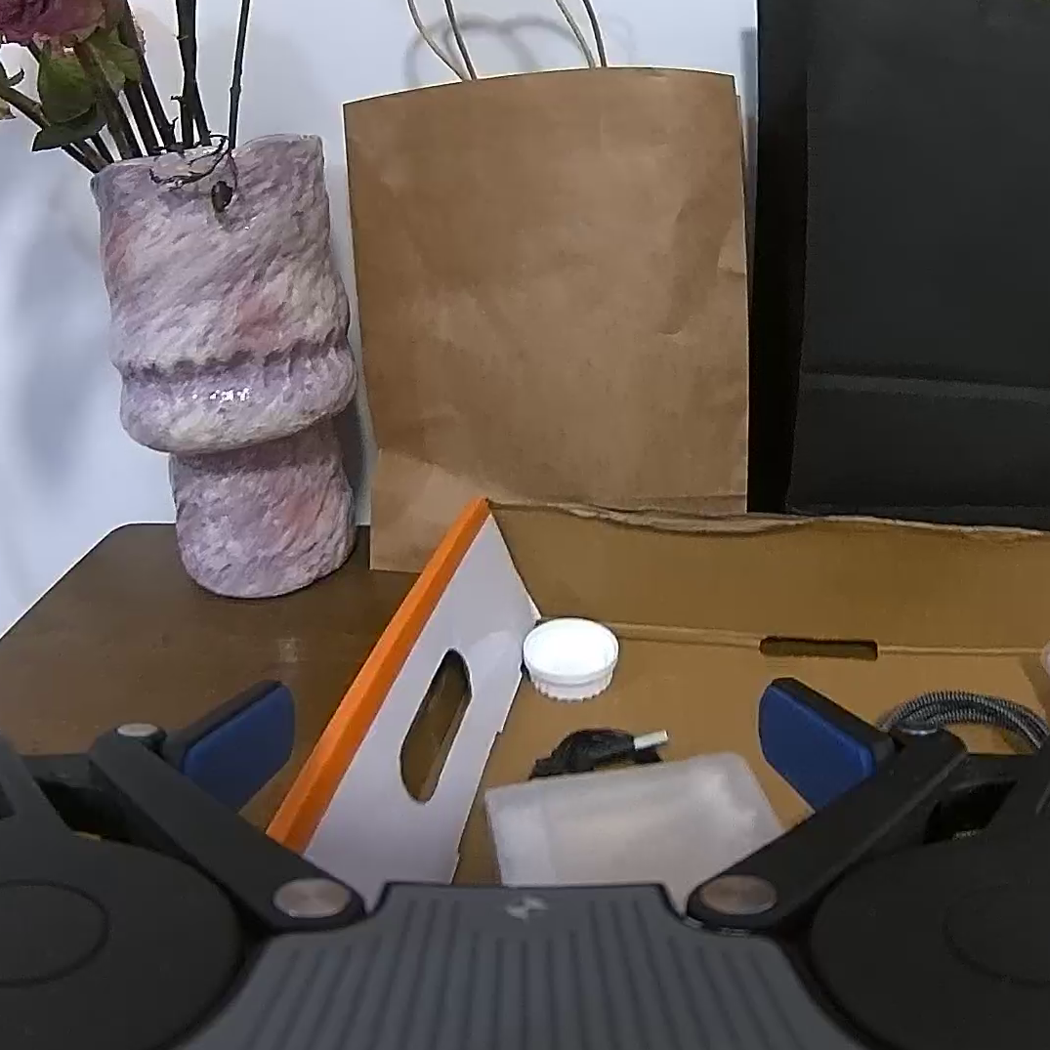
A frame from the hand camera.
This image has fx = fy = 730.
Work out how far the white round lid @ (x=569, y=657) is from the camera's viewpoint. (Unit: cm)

The distance between the lens and the white round lid @ (x=569, y=657) is 30.9 centimeters.

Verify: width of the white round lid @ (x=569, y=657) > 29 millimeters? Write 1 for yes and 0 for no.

1

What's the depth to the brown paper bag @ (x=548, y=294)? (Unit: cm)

The range from the camera to the brown paper bag @ (x=548, y=294) is 34.7 centimeters.

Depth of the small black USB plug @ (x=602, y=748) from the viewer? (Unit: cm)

In camera coordinates, the small black USB plug @ (x=602, y=748) has a depth of 26.2 centimeters.

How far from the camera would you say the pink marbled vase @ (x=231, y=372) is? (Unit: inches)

The pink marbled vase @ (x=231, y=372) appears at a camera distance of 12.7 inches.

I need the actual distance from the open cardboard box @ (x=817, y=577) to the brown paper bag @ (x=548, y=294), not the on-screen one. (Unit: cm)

The distance separating the open cardboard box @ (x=817, y=577) and the brown paper bag @ (x=548, y=294) is roughly 18.6 centimeters.

